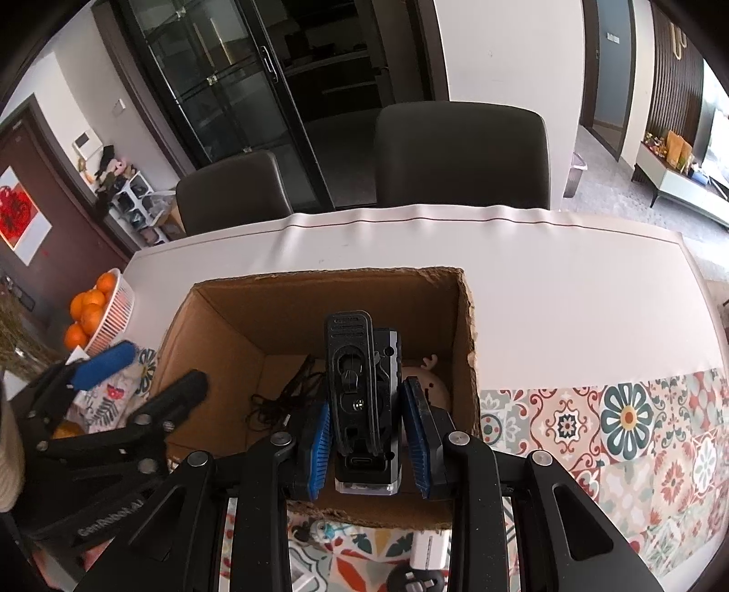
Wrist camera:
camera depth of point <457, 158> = 50 centimeters
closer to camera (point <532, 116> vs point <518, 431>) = Point <518, 431>
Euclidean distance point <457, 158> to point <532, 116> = 20 centimeters
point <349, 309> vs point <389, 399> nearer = Point <389, 399>
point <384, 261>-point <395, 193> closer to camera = Point <384, 261>
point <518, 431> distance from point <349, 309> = 21 centimeters
